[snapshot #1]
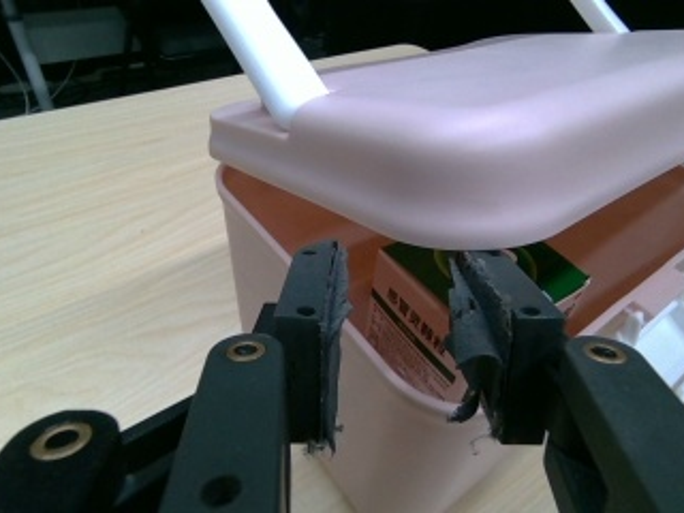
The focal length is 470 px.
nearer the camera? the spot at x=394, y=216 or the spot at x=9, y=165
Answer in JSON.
{"answer": "spot at x=394, y=216"}
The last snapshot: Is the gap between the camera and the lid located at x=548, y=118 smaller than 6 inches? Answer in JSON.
{"answer": true}
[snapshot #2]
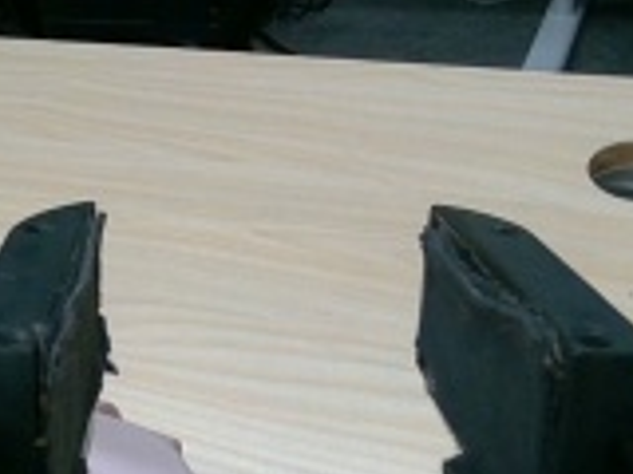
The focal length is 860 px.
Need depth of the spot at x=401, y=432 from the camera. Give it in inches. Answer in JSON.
{"answer_in": 13.3}
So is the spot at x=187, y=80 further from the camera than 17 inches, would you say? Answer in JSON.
{"answer": true}
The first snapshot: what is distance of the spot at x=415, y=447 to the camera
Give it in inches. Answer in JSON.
{"answer_in": 5.9}
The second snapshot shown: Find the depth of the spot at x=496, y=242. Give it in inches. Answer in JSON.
{"answer_in": 3.8}
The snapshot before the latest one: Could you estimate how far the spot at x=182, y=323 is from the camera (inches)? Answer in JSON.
{"answer_in": 11.8}
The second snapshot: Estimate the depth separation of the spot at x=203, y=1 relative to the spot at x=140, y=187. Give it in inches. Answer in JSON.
{"answer_in": 44.8}
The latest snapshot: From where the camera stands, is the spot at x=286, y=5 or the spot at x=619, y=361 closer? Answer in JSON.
{"answer": "spot at x=619, y=361"}
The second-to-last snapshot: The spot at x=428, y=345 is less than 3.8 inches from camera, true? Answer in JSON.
{"answer": false}
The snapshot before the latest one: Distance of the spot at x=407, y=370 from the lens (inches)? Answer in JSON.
{"answer_in": 10.5}
